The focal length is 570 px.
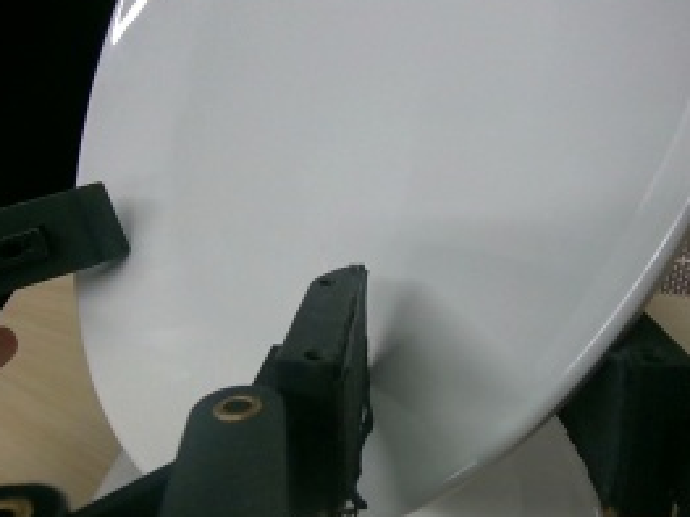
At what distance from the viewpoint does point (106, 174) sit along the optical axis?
0.204 meters

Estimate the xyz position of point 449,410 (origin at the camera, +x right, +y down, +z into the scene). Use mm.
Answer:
(16, 23, 86)

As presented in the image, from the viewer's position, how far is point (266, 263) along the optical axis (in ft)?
0.487

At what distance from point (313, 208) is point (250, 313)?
31mm

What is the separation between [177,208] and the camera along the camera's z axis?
182 mm

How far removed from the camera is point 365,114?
132 millimetres

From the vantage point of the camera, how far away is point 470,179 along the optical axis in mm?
95

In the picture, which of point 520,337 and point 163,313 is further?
point 163,313

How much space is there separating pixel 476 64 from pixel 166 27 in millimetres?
133

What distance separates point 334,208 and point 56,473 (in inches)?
9.88

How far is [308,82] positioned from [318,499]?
11.3 cm

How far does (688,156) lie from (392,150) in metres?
0.062

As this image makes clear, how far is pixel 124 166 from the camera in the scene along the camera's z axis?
199 mm

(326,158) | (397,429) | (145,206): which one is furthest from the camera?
(145,206)

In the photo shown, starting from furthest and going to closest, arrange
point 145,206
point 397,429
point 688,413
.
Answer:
1. point 145,206
2. point 397,429
3. point 688,413

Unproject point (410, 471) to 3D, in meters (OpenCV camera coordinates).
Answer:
(0.010, 0.032, 0.085)

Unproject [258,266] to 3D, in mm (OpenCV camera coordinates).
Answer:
(-22, 2, 151)

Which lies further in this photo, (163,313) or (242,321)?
(163,313)

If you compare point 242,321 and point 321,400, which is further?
point 242,321

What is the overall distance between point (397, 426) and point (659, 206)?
1.99 inches

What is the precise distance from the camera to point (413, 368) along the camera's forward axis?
0.092 m

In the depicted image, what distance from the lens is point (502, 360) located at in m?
0.083

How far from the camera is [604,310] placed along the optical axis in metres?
0.072
